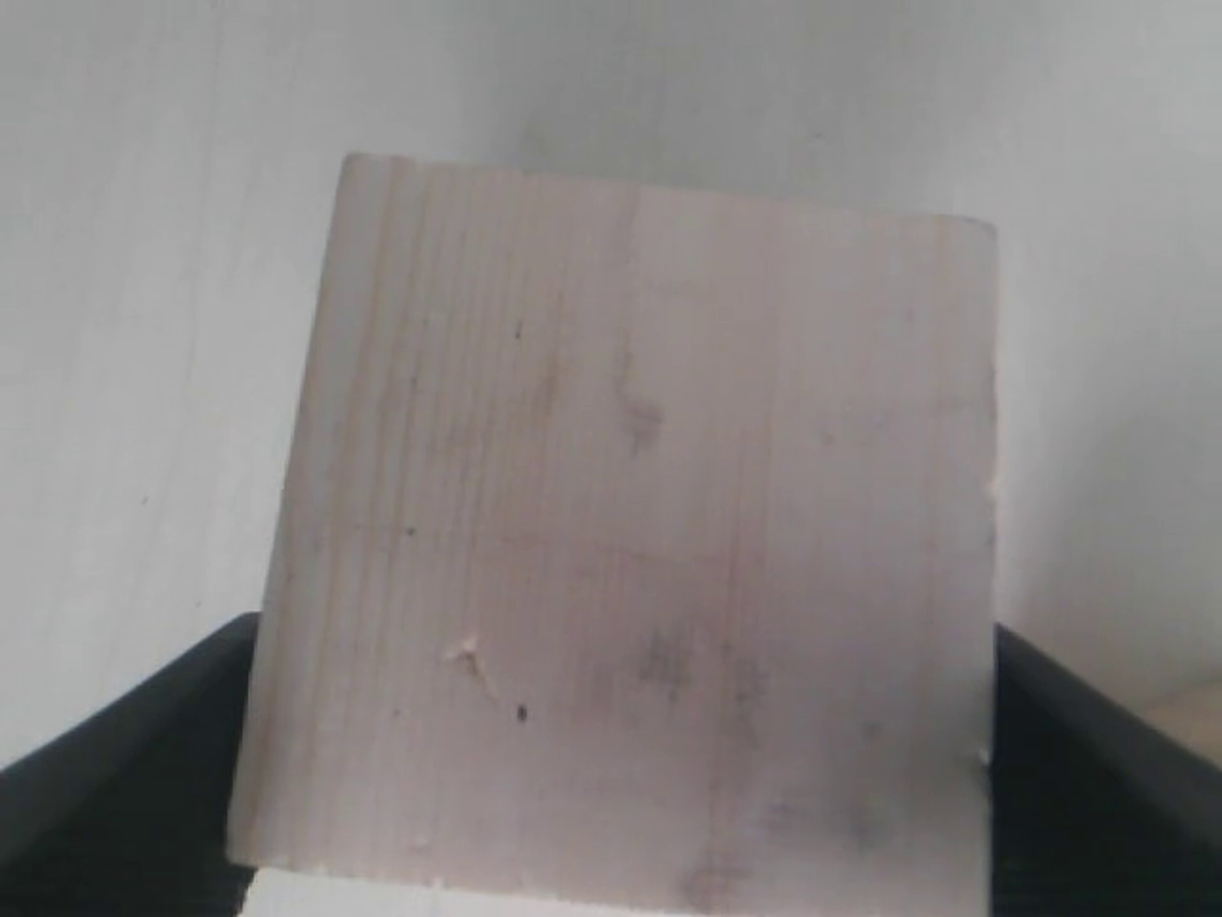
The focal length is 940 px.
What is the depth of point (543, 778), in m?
0.091
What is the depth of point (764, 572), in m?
0.095
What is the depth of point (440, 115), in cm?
19.4
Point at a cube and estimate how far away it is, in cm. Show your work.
Location: (631, 478)
Edges: (279, 508), (993, 583)
Size in pixels = sqrt((993 - 279)^2 + (583 - 508)^2) = 718 px
Physical size: about 7.3 cm
Distance = focal length * physical size / size in pixels = 940 * 7.3 / 718 = 9.6 cm
